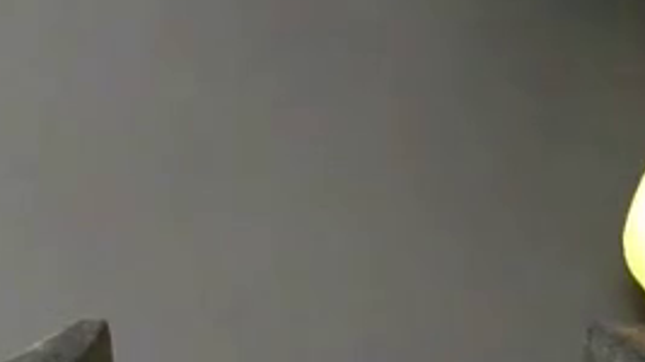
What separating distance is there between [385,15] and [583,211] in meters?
0.112

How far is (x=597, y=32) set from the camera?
29.0 cm

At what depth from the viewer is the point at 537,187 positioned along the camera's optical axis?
25.5cm

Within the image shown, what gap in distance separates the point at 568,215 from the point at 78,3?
224mm

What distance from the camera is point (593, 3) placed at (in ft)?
0.981

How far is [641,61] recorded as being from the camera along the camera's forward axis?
280 mm

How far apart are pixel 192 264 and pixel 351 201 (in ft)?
0.185

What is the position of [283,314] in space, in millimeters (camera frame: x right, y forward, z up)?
(-12, 239, -41)

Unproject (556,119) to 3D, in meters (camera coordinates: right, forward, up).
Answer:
(0.078, 0.270, 0.020)

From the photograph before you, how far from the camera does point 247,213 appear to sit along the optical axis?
0.864ft

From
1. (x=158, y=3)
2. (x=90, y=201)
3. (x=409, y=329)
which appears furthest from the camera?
(x=158, y=3)

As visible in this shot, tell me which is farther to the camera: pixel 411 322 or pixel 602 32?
pixel 602 32

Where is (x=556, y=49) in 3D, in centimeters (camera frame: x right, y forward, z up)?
(8.3, 28.9, 4.7)

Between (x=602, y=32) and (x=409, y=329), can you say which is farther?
(x=602, y=32)

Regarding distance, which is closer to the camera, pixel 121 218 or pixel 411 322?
pixel 411 322

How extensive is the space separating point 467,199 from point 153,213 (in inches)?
4.17

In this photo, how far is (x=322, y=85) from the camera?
11.55 inches

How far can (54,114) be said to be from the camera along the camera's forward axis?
0.304 m

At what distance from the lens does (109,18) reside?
333 mm

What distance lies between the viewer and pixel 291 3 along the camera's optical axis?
12.67 inches

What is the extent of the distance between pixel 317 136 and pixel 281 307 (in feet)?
0.223

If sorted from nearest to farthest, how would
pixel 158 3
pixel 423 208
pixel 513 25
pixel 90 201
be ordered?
pixel 423 208 → pixel 90 201 → pixel 513 25 → pixel 158 3

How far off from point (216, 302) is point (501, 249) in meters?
0.090
